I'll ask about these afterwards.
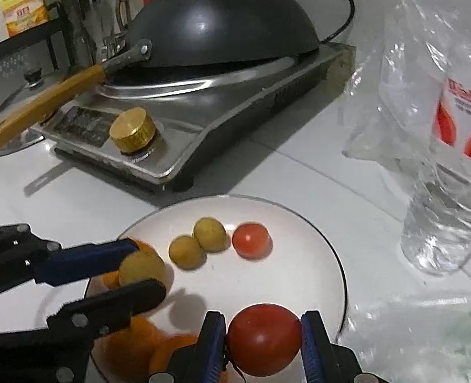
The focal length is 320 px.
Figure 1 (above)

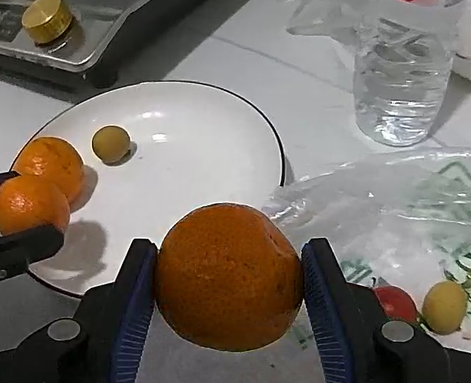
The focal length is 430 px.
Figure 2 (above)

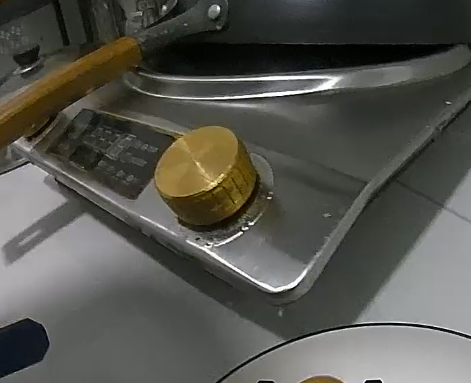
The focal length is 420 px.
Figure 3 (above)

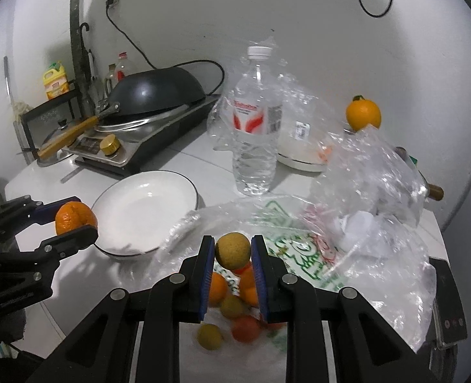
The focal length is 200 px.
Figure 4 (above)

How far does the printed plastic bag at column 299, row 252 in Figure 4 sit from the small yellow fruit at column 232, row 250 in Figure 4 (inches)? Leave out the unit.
6.1
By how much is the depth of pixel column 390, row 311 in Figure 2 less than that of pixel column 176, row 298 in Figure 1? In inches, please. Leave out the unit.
1.2
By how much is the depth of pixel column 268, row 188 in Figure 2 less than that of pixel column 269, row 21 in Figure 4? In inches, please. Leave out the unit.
6.5
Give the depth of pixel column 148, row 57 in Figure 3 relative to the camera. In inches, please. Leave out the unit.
11.3
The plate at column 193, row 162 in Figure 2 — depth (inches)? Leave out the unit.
11.1
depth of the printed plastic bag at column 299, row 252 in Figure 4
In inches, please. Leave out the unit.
9.4
